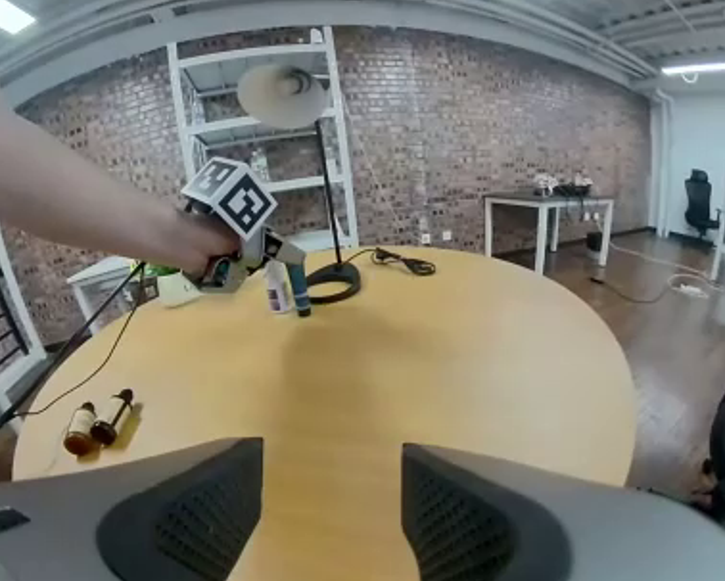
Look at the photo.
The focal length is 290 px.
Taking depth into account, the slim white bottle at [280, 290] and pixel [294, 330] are 9.4 centimetres apart.
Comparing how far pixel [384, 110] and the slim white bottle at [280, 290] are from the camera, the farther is pixel [384, 110].
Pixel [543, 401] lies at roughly 25.7 centimetres from the camera.
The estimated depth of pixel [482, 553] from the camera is 6.4 centimetres.
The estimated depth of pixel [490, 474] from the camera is 7.6 centimetres.
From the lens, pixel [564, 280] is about 243.0 centimetres away.
